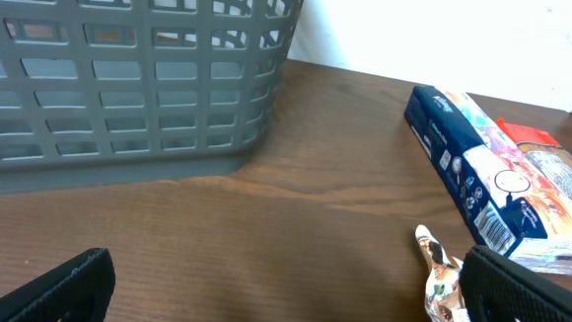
Need the camera-distance difference: the red pack located at x=559, y=170 minus the surface at x=163, y=314. I need it in mm.
164mm, approximately.
How far back from the lens is the surface at x=530, y=313, in mm?
Depth: 68mm.
I want to know how far the surface at x=326, y=312 is from the camera. I need it in mm.
Somewhere near 227mm.
In this picture, how far from the camera is the blue box located at x=484, y=175, in mm?
It's roughly 302mm from the lens.
Compute the depth of the surface at x=73, y=261 in camera coordinates. I need it in mm.
Close to 83mm.
What's the length of the vector from the blue box located at x=484, y=175 to the red pack located at x=559, y=170, in mm?
About 150mm, straight-line.
